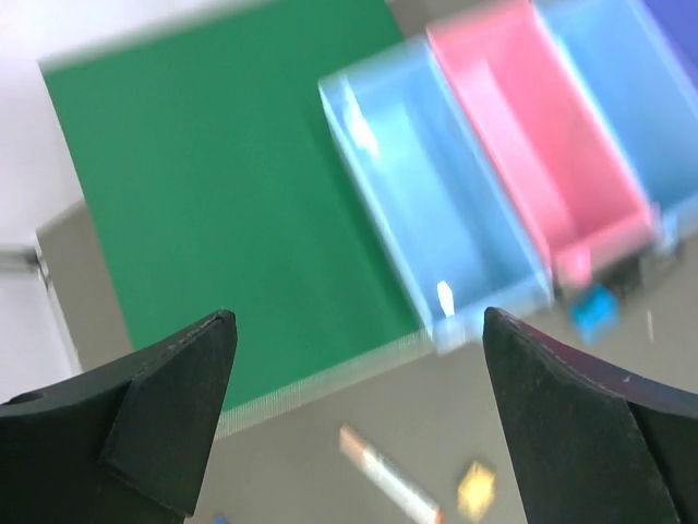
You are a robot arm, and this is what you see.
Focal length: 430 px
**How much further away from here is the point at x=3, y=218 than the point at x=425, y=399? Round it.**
Roughly 9 centimeters.

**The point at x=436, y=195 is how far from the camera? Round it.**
Somewhere near 33 centimeters.

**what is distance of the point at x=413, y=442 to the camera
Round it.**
Around 41 centimeters.

